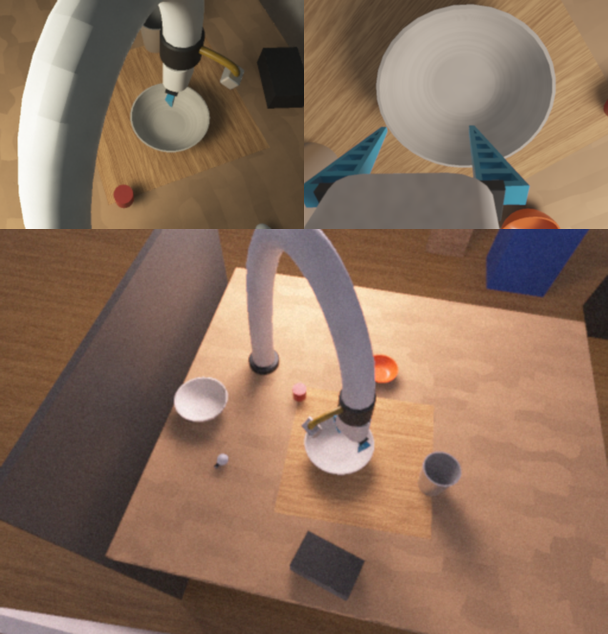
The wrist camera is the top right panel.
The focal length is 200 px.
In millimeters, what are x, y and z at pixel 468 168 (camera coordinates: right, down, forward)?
(19, 81, 306)

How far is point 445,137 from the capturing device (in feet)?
0.827

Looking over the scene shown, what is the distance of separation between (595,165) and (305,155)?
1.316ft

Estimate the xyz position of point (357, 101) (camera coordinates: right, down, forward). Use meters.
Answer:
(-0.122, -0.016, 0.249)

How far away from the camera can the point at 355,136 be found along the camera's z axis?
27.7cm

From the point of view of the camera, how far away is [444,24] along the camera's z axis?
0.586 ft

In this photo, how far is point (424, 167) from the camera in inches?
12.03

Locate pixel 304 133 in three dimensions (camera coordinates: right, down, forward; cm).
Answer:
(-20.6, 2.5, 27.5)

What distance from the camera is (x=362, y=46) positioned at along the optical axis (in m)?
0.215

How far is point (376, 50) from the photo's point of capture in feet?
0.711

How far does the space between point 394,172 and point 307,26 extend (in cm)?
21.7

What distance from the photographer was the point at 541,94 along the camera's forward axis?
20.3 centimetres

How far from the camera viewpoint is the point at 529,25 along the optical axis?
203 mm

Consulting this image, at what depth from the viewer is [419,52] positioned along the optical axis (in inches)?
7.93

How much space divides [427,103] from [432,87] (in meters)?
0.021
